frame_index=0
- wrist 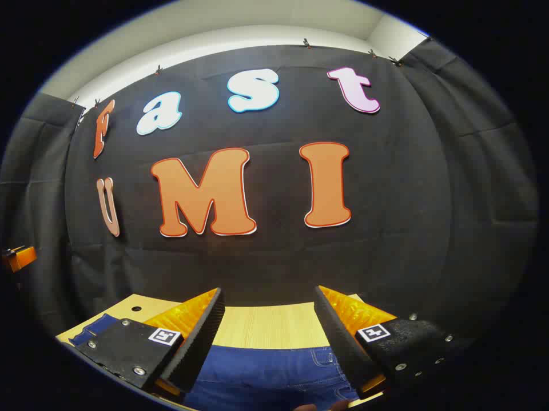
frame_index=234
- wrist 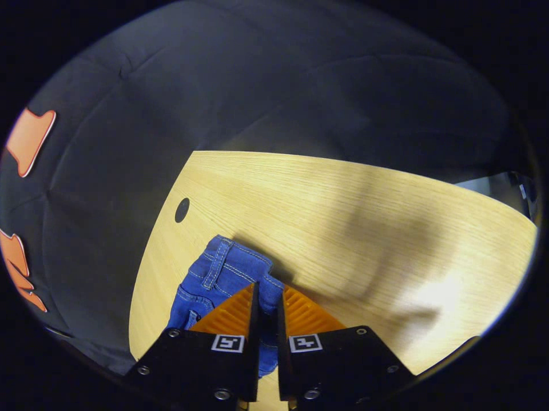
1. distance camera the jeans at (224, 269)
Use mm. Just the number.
149
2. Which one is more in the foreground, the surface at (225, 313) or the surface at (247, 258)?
surface at (225, 313)
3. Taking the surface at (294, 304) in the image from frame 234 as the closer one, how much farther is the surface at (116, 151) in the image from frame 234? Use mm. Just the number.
180
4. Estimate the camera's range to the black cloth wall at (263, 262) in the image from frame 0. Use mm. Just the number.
576
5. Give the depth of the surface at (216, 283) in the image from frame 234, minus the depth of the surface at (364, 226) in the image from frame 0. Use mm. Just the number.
-421
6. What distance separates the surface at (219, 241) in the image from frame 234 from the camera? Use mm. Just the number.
163
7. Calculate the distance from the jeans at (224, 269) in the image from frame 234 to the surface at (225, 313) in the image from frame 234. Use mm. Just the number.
66
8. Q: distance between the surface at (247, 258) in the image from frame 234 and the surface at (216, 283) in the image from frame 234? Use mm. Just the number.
42
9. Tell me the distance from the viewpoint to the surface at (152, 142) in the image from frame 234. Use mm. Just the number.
343
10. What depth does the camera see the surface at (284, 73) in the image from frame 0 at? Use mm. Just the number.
566
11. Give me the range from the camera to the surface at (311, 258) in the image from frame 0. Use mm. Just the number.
578
